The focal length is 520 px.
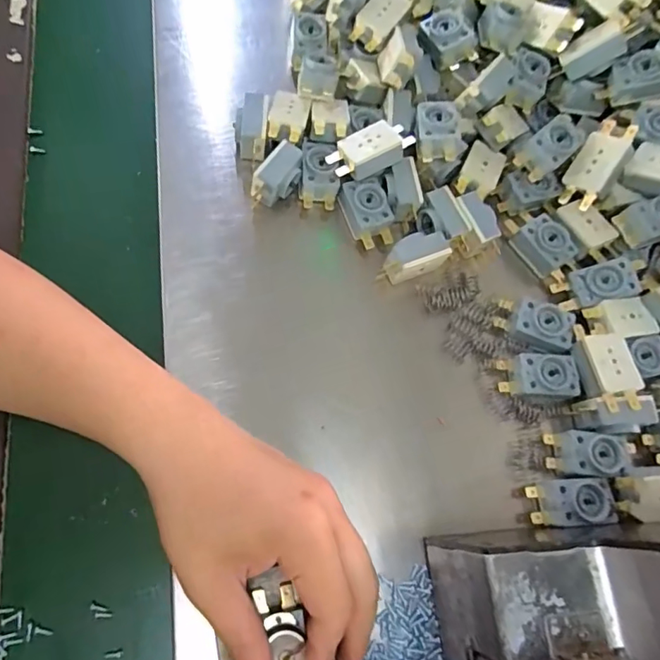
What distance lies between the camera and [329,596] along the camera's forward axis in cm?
22.7

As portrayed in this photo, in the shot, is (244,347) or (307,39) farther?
(307,39)

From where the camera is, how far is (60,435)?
0.310 meters

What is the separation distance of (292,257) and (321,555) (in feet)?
0.664

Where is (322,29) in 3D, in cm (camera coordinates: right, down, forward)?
(-0.9, -23.1, 40.4)

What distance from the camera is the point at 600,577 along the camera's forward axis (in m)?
0.248

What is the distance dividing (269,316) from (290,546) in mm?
157

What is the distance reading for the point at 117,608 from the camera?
0.284 m

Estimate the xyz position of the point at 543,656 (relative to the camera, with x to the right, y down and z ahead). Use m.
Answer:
(0.088, 0.139, 0.230)

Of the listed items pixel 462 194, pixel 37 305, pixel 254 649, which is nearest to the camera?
pixel 254 649

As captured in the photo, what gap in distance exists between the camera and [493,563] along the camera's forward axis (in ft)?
0.786

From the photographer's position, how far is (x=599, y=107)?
0.418 metres

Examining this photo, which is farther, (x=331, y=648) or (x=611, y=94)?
(x=611, y=94)

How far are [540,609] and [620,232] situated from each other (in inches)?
10.28

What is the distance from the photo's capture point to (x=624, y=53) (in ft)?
1.286

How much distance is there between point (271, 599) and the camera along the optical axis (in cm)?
26.3

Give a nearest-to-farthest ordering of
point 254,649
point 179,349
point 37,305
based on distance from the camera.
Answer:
point 254,649 → point 37,305 → point 179,349

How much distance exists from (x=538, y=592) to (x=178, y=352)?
9.01 inches

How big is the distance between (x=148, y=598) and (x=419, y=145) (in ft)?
1.110

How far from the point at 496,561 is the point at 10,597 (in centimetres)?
26.6

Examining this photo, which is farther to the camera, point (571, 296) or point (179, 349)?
point (571, 296)

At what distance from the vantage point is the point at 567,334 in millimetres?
361

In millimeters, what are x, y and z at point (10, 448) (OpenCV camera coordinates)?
(-203, 76, 302)
